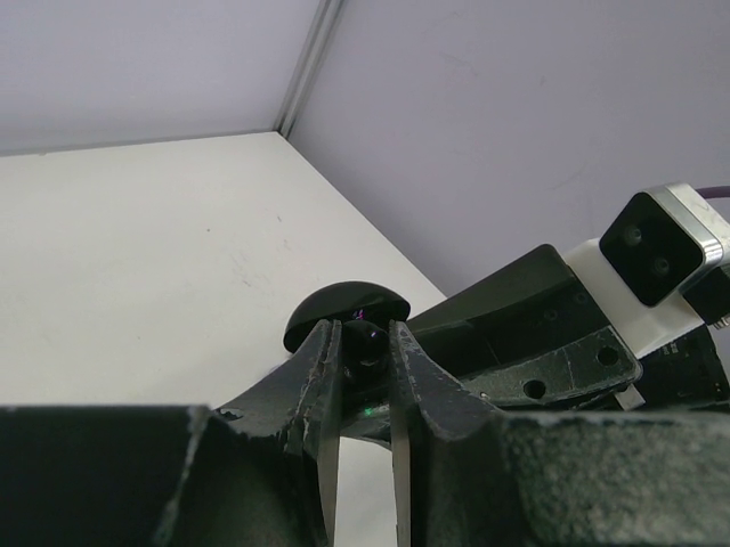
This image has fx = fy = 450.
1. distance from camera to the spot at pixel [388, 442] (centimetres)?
18.6 cm.
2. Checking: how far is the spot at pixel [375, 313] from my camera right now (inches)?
6.3 in.
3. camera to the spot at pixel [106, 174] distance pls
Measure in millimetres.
581 mm.
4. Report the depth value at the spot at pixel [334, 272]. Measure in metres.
0.656 m.
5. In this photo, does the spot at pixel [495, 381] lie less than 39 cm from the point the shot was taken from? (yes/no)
Yes.
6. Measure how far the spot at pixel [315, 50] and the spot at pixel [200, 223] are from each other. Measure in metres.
0.401 m.
